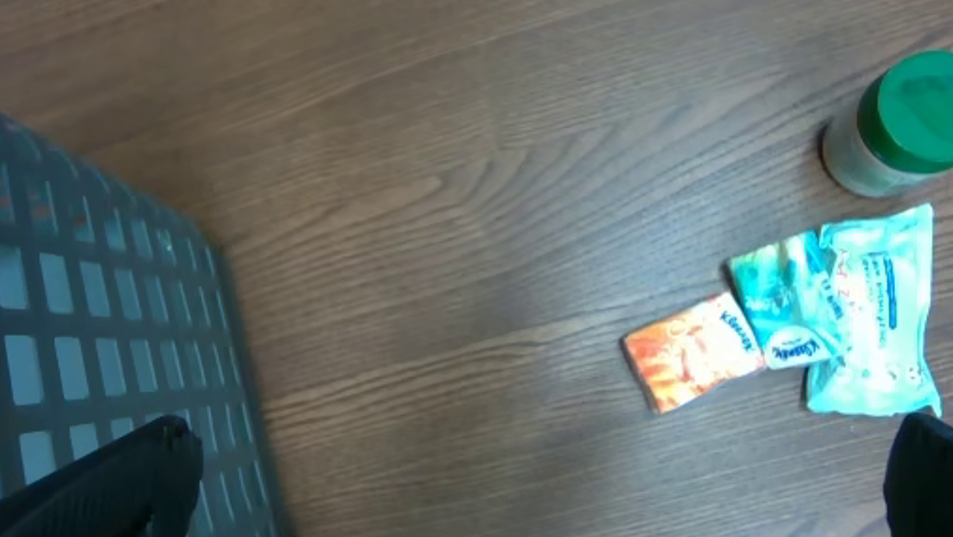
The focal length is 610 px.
Query: The basket seen at <32, 366> sideways from the fingers: how far? (in cm) Round it. Tell me briefly.
Result: 18 cm left to line up with the basket seen at <32, 366>.
Query: 7 cm forward along the gripper axis — would that still leave it short of the basket seen at <32, 366>? (yes/no)
Result: Yes
